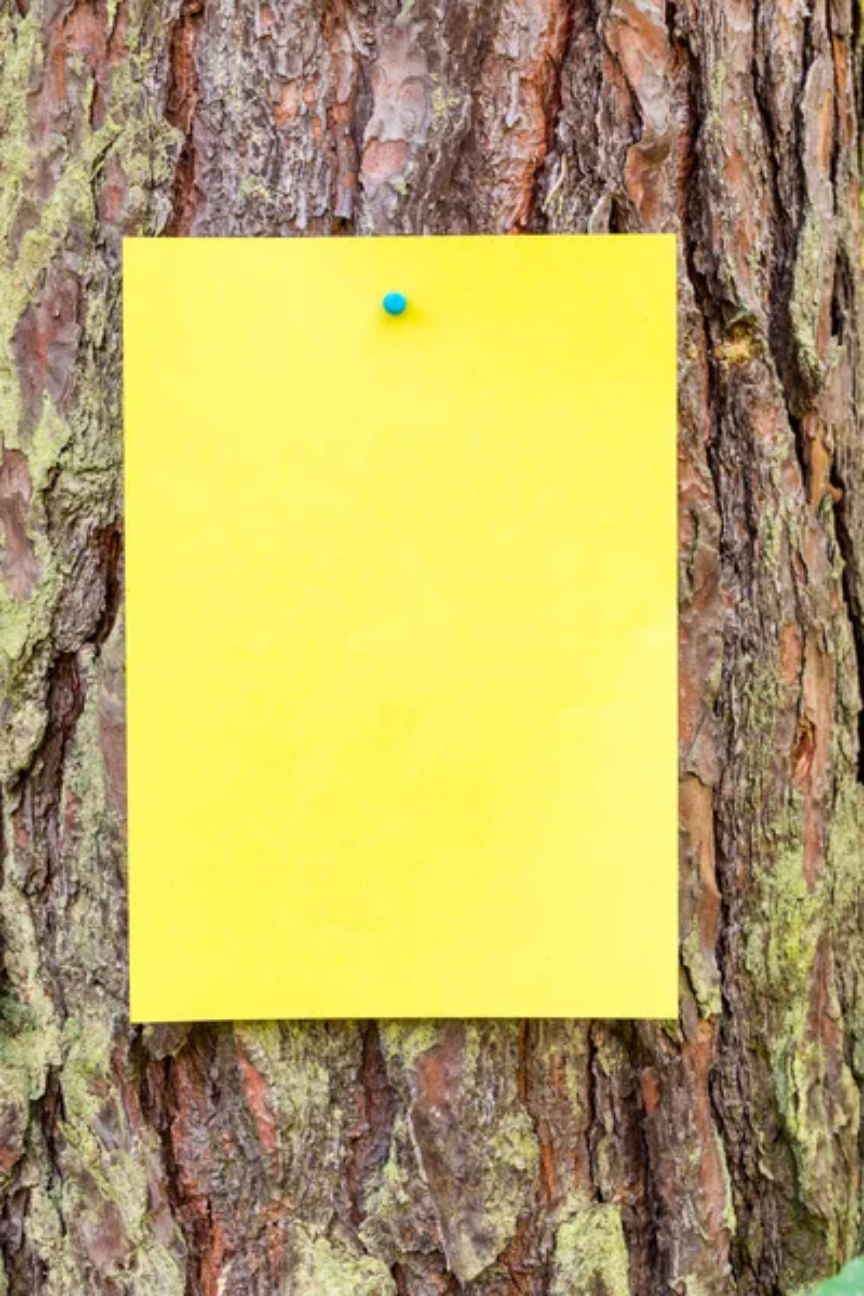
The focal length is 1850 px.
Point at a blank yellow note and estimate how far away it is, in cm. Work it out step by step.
Pixel: (402, 625)
Endpoints: (396, 243), (409, 1014)
Apparent size = √((409 - 396)² + (1014 - 243)²) = 771 px
True size ≈ 29.3 cm
Depth = focal length · true size / apparent size = 1850 · 29.3 / 771 = 70.3 cm
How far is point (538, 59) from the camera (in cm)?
69.7
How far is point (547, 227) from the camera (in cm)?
70.3
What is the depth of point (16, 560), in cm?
72.0
